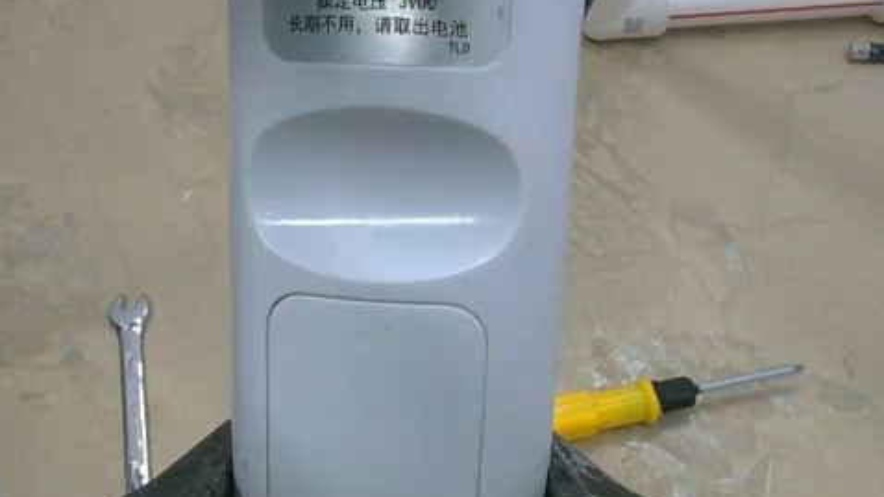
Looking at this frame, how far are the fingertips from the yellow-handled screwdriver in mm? Around 199mm, I'd say.
